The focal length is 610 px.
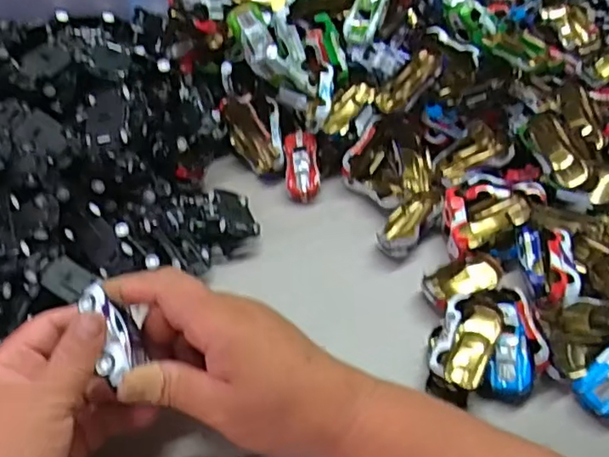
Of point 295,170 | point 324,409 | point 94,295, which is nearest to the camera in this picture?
point 324,409

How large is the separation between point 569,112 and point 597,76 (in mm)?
37

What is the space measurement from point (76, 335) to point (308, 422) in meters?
0.126

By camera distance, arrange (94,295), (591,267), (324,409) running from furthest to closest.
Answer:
(591,267)
(94,295)
(324,409)

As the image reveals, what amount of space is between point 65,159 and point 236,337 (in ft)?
0.743

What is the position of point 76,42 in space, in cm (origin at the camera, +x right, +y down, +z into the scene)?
(-17.8, -14.6, 46.6)

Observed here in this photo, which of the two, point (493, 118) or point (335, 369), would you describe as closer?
point (335, 369)

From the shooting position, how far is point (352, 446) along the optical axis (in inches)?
11.58

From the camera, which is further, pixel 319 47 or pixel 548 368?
pixel 319 47

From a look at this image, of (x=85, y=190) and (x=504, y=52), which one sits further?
(x=504, y=52)

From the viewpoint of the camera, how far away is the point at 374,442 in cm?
29.3

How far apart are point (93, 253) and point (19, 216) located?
0.187 ft

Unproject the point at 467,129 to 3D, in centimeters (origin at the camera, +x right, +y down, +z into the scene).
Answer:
(13.8, -8.4, 52.1)

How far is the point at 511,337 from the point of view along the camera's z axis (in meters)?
0.405

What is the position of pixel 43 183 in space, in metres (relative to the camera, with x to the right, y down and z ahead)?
(-0.186, -0.032, 0.424)

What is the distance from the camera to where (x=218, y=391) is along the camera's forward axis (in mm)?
299

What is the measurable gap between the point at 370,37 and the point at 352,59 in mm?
26

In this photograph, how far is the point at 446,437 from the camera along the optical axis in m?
0.292

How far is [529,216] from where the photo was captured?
464mm

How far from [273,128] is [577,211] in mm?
259

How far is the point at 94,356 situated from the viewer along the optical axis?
308mm

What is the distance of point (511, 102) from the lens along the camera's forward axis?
536mm

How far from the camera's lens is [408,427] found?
0.294 meters
